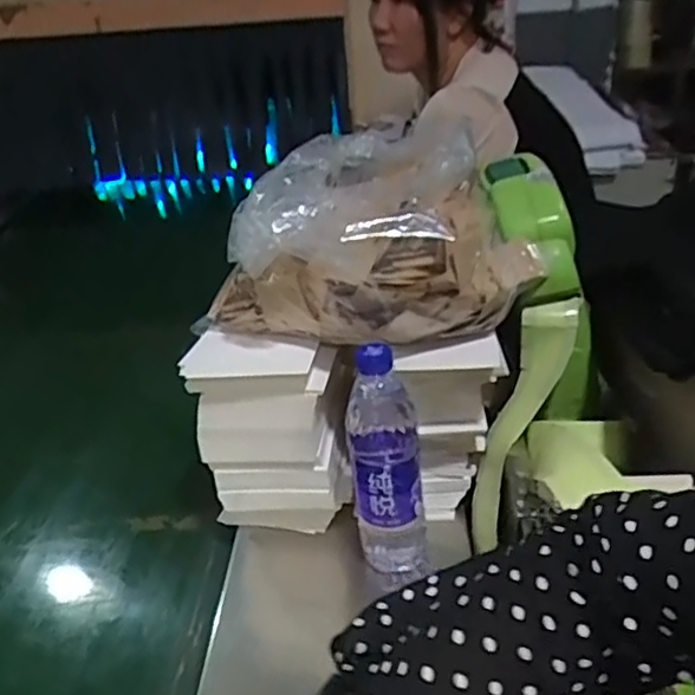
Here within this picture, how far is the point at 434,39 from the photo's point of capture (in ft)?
3.707

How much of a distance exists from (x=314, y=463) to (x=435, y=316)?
0.187m

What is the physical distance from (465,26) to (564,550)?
38.82 inches

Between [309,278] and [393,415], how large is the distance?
0.142m

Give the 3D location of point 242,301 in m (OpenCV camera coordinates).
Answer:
(-0.098, -0.043, 0.675)

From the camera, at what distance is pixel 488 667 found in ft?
1.039

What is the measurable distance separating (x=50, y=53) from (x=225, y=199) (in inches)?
26.42

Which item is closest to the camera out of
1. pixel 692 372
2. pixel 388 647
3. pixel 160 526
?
pixel 388 647

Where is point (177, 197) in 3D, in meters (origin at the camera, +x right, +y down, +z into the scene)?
(-0.545, -0.480, 2.305)

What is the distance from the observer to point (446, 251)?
61.7cm

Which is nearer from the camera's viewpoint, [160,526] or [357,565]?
[357,565]

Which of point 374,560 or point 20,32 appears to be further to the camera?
point 20,32

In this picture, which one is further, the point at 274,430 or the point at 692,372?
the point at 274,430

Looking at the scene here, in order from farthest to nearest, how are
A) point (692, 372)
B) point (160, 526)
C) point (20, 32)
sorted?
point (20, 32) > point (160, 526) > point (692, 372)

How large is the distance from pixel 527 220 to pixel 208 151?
1.281 m

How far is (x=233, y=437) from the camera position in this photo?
26.59 inches

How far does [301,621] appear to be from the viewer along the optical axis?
2.457 ft

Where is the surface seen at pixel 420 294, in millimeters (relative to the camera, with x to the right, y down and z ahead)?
(61, -44, 597)

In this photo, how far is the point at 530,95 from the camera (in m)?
1.179

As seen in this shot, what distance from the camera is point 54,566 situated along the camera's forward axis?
0.789 metres

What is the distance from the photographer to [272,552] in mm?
747

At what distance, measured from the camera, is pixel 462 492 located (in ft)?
2.424

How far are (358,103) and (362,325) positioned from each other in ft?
5.711
